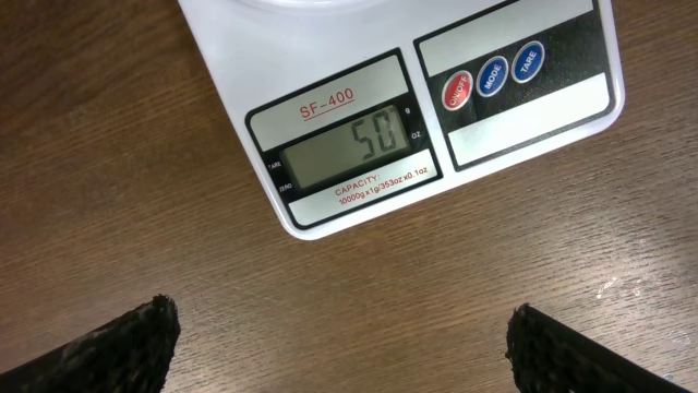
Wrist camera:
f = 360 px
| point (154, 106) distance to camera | 16.9 cm |
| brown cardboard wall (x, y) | no brown cardboard wall visible |
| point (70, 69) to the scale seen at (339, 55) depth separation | 2.8 cm |
